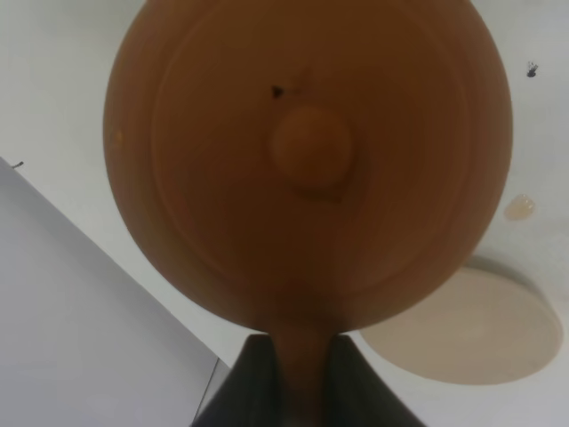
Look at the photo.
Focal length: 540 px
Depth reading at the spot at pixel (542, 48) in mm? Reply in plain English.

Looks like 185 millimeters.

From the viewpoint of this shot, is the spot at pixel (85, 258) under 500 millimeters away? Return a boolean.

True

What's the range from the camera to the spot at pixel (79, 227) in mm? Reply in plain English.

It's about 299 millimeters away.

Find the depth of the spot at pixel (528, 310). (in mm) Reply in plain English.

Roughly 253 millimeters from the viewpoint.

